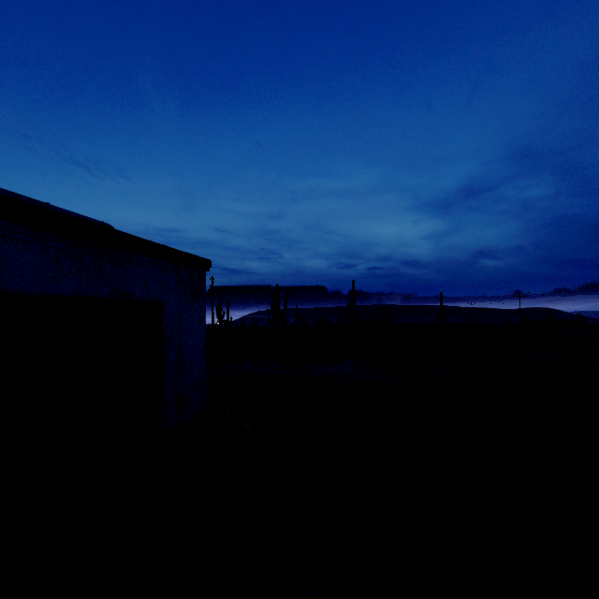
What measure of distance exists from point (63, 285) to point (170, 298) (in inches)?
80.1

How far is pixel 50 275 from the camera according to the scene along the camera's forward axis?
367 cm

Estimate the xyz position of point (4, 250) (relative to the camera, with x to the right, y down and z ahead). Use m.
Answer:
(-3.19, -0.53, 3.23)

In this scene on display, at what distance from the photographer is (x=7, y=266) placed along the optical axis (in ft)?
10.7

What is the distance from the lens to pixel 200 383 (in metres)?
6.63

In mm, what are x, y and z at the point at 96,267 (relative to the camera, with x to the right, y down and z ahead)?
(-2899, -462, 4285)

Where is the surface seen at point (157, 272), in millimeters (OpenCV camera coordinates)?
(-2585, -486, 5461)

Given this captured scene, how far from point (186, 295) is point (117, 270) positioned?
173 cm

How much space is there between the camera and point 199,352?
21.8 feet

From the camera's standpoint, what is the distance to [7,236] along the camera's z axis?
3.25 meters

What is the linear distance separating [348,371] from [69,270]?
16850 mm

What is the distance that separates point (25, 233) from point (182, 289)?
2877mm

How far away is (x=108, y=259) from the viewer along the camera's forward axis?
14.7 feet

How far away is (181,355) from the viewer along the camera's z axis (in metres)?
6.02

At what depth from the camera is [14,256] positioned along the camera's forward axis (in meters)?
3.32

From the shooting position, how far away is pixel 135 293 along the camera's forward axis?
16.2 feet

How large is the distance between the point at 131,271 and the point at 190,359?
2276 mm

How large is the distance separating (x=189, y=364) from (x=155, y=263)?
86.9 inches
